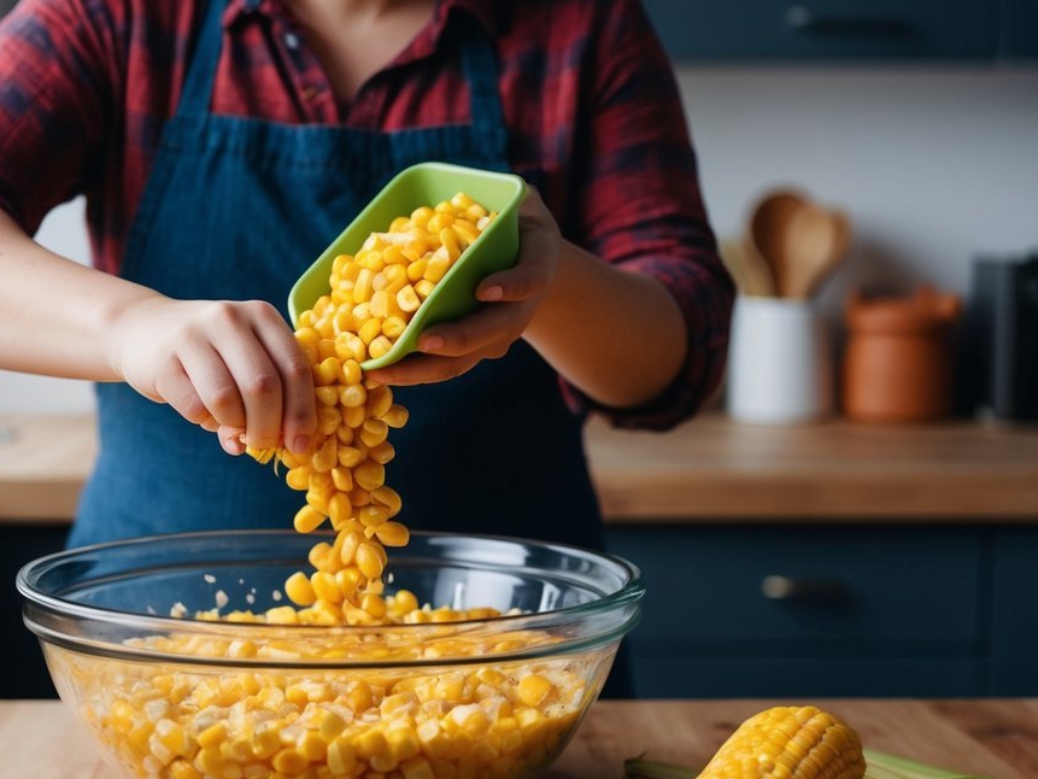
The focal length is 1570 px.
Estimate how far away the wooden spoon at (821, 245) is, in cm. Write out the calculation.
Edge pixels: (809, 202), (809, 297)
True size across the view ≈ 17.7 cm
Size in the image = 297 − 202 = 95 px
Depth = focal length × true size ÷ size in the image = 1570 × 17.7 ÷ 95 = 292.5 cm
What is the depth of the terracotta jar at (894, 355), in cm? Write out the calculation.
Edge pixels: (921, 287), (921, 422)
True size across the view ≈ 24.8 cm
Size in the image = 422 − 287 = 135 px
Depth = focal length × true size ÷ size in the image = 1570 × 24.8 ÷ 135 = 288.4 cm
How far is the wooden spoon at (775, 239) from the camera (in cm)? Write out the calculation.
Edge pixels: (800, 192), (775, 296)
True size across the view ≈ 20.0 cm
Size in the image = √((800 − 775)² + (296 − 192)²) = 107 px
Depth = focal length × true size ÷ size in the image = 1570 × 20.0 ÷ 107 = 293.5 cm
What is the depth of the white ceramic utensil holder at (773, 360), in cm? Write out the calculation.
Edge pixels: (778, 298), (778, 424)
True size across the view ≈ 23.0 cm
Size in the image = 424 − 298 = 126 px
Depth = focal length × true size ÷ size in the image = 1570 × 23.0 ÷ 126 = 286.6 cm
